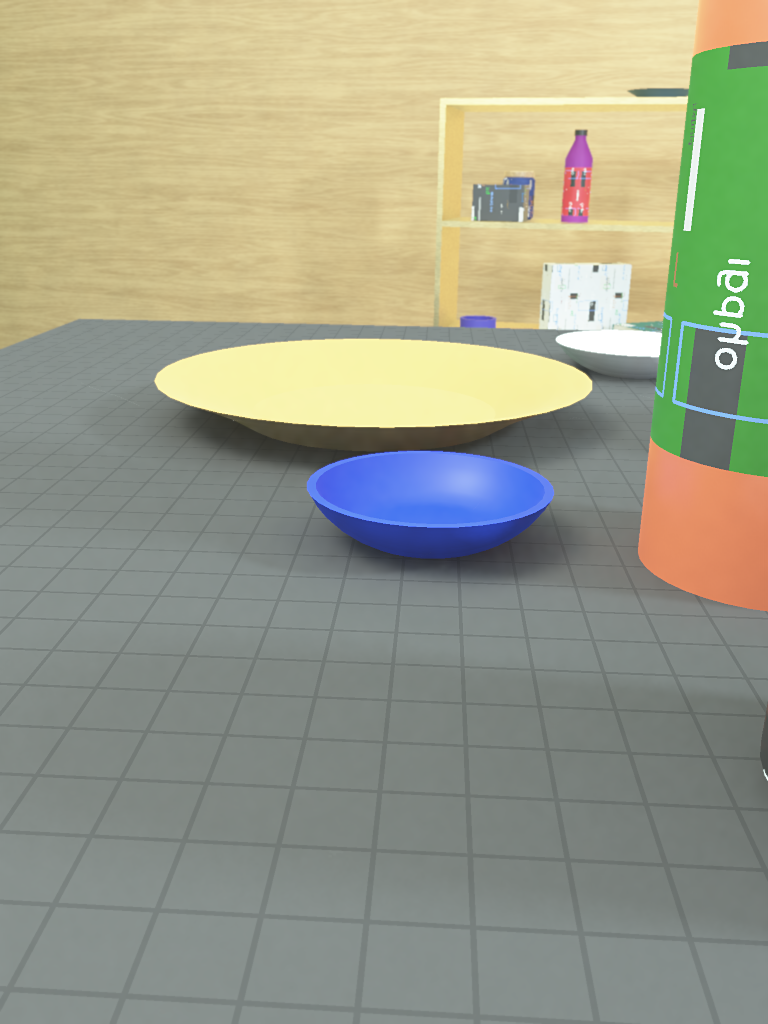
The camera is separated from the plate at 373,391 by 53 cm.
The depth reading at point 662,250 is 281 cm.
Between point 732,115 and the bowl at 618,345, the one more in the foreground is point 732,115.
